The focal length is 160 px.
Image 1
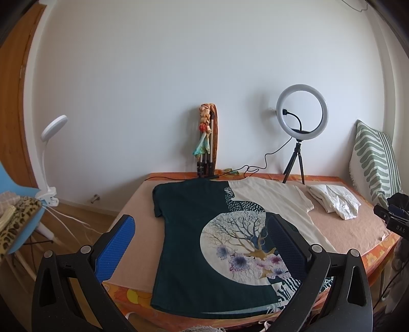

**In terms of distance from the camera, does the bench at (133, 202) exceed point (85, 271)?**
Yes

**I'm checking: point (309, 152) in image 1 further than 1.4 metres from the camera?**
No

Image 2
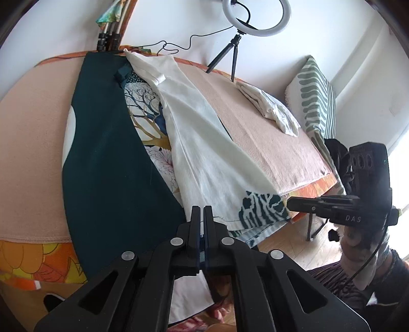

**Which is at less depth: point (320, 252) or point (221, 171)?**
point (221, 171)

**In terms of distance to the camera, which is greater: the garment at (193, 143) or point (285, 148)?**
point (285, 148)

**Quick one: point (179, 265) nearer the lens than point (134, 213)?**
Yes

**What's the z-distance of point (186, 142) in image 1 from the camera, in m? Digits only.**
0.728

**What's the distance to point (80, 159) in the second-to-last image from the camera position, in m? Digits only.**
0.787

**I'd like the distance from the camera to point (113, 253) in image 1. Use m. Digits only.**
0.073

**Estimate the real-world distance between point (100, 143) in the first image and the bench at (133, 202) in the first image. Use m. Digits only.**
0.460

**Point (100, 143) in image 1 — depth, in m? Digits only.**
0.743

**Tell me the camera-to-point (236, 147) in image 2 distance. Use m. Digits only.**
0.225

